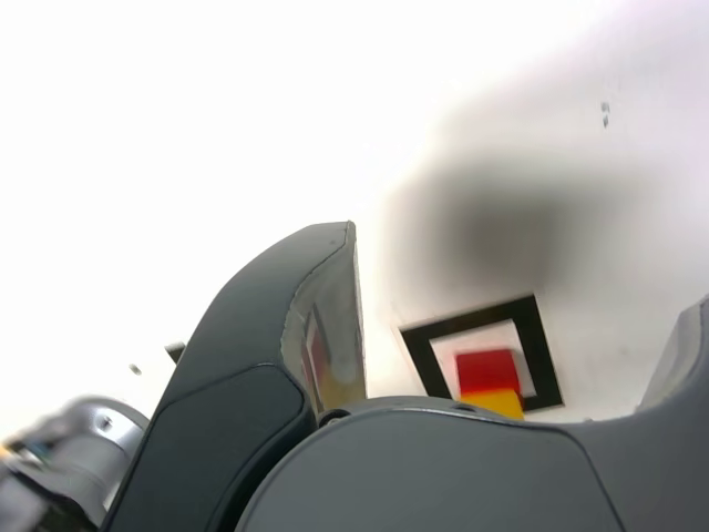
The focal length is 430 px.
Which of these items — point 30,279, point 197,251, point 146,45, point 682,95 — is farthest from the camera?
point 30,279

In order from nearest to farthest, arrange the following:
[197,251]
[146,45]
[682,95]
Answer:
[682,95] → [146,45] → [197,251]

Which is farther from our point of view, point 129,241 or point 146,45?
point 129,241

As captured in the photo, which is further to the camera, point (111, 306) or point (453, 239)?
point (111, 306)

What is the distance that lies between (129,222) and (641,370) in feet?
1.269

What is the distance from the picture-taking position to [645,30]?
0.221 meters

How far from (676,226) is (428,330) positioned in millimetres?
169

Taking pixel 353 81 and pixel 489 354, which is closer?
pixel 353 81

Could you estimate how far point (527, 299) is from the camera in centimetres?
29.7

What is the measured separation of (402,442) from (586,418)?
13.58 inches

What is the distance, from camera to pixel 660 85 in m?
0.231

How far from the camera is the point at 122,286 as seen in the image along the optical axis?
1.104ft

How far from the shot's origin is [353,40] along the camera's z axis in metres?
0.240

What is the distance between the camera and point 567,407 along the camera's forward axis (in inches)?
13.14

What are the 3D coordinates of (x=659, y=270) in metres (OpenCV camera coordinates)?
(0.199, 0.003, 0.276)

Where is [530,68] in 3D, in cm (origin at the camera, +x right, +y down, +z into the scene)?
(9.8, -10.9, 23.5)

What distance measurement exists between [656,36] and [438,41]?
111mm

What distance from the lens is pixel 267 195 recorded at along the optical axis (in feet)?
0.944

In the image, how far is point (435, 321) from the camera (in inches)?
12.39

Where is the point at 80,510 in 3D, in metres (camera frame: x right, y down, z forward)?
(-0.212, 0.191, 0.335)

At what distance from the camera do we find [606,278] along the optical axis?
0.283 m

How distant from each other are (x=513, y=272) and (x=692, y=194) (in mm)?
110
